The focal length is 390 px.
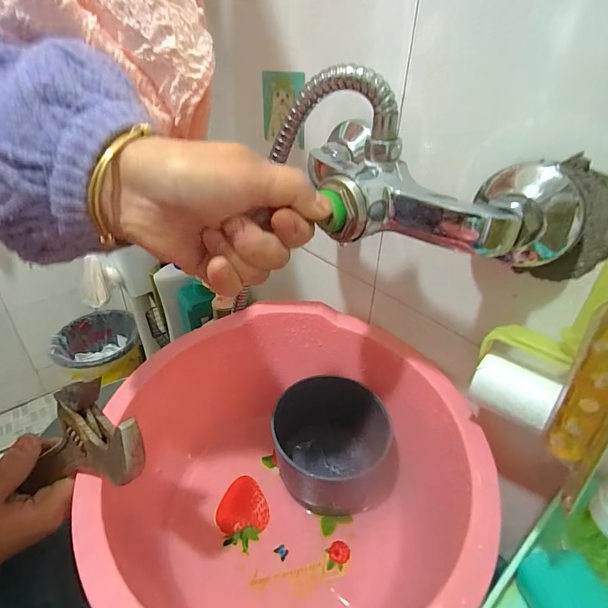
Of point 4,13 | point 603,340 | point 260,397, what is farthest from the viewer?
point 260,397

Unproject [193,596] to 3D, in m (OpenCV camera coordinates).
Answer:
(-0.086, 0.226, 0.306)

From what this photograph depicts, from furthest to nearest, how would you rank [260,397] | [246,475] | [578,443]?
[260,397] > [246,475] > [578,443]

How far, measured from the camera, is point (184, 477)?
37.4 cm

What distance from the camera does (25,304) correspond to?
1098mm

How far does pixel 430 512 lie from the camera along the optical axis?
0.342 meters

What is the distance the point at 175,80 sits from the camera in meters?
0.231

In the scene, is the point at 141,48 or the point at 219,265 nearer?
the point at 219,265

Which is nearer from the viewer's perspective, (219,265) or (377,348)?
(219,265)

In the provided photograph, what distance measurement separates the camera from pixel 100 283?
704 mm

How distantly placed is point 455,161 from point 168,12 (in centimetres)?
20.0

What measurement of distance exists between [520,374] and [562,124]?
0.154m

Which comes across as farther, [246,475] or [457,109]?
[246,475]

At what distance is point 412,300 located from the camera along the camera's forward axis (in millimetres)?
355

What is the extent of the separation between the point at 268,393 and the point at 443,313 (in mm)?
206

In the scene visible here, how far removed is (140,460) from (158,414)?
0.463 ft

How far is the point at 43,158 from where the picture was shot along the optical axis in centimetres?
17.3

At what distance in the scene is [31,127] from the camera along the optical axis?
169 mm

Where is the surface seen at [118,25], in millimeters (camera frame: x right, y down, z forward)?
(-110, -164, 215)

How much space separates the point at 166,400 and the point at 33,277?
0.960m

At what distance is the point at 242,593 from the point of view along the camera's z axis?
12.15 inches

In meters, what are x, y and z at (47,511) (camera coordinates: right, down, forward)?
(-0.178, 0.143, 0.265)

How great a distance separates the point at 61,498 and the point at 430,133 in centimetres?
36.4
